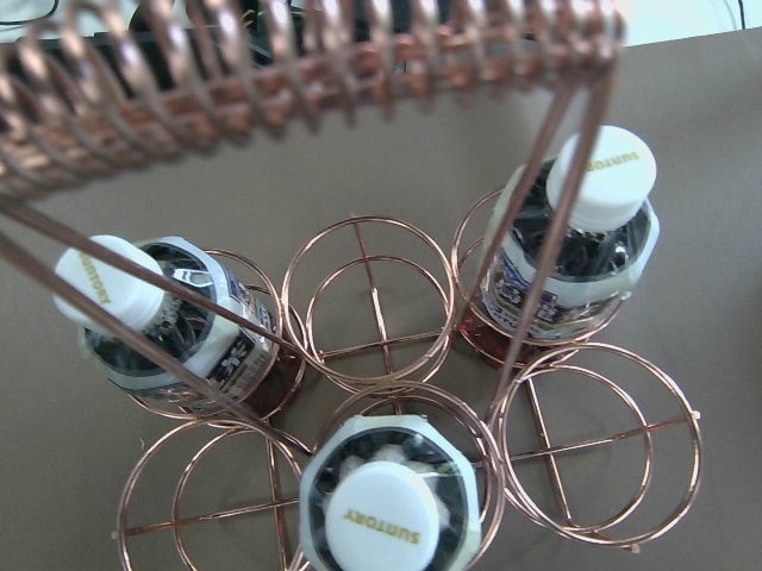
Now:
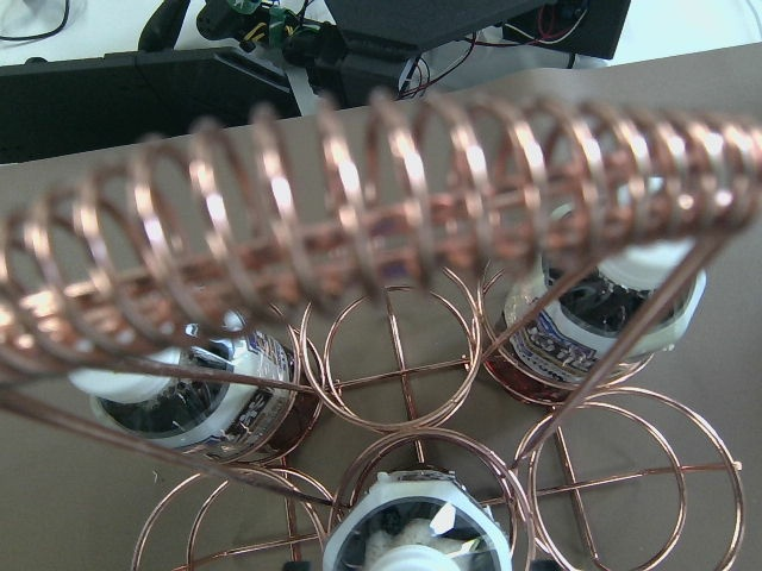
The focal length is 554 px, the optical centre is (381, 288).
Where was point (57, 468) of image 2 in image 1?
[46, 436]
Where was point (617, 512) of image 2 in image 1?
[588, 474]
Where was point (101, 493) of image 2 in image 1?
[89, 459]
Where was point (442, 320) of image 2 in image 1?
[422, 294]
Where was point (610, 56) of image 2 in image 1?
hidden
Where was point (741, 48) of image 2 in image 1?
[712, 37]
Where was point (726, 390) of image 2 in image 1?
[694, 360]
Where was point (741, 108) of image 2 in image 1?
[711, 94]
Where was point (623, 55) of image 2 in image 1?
hidden
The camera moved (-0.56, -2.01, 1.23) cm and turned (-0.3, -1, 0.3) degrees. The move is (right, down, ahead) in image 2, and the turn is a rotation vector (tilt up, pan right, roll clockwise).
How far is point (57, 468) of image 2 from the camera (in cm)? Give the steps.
Same point in image 1: (46, 436)
Lens distortion: small
With the camera's turn undone = (46, 436) rotated by (0.3, 1, -0.3) degrees = (60, 433)
Shift in y = 433 - 468 = -35 px
Pixels from centre = 433 - 288 = 145 px
Depth = (focal length × move down - pixels from centre × move ahead) / shift = (554 × (-2.01) - 145 × 1.23) / (-35) = (-1113.54 - 178.35) / (-35) = -1291.89 / (-35) = 36.9 cm
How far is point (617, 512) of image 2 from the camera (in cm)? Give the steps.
Same point in image 1: (588, 474)
Lens distortion: small
With the camera's turn undone = (588, 474) rotated by (0.3, 1, -0.3) degrees = (600, 471)
Shift in y = 471 - 512 = -41 px
Pixels from centre = 471 - 288 = 183 px
Depth = (focal length × move down - pixels from centre × move ahead) / shift = (554 × (-2.01) - 183 × 1.23) / (-41) = (-1113.54 - 225.09) / (-41) = -1338.63 / (-41) = 32.6 cm
